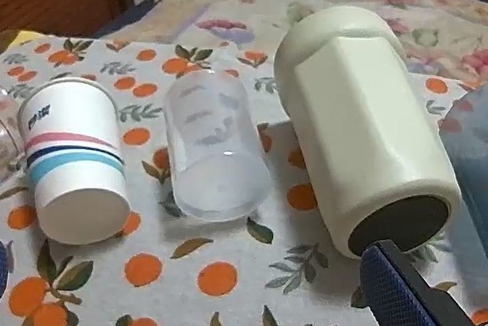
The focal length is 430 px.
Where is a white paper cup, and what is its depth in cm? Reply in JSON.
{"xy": [70, 122], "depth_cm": 24.3}
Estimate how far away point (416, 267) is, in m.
0.198
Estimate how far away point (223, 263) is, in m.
0.223
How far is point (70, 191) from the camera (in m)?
0.211
